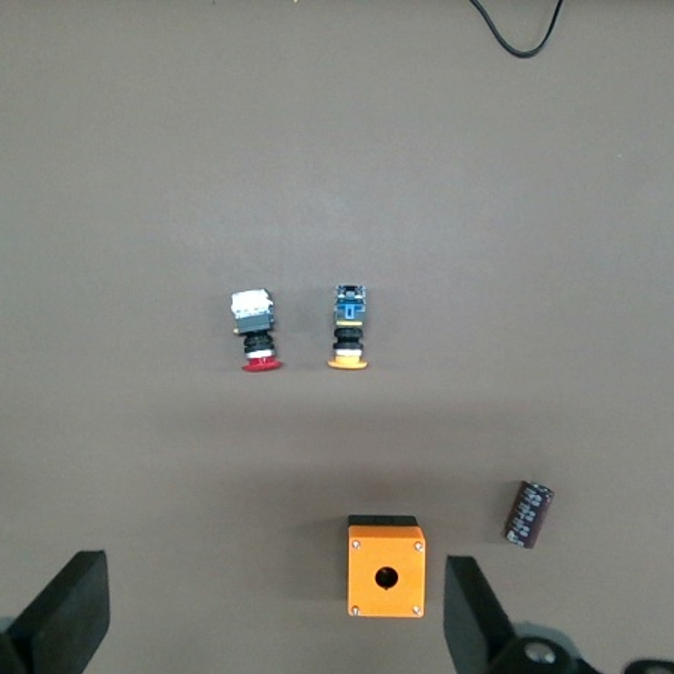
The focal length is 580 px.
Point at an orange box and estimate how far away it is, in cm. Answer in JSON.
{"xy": [386, 545], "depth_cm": 54.2}
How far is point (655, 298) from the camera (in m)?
0.574
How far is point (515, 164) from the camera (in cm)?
56.6
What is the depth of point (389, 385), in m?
0.590
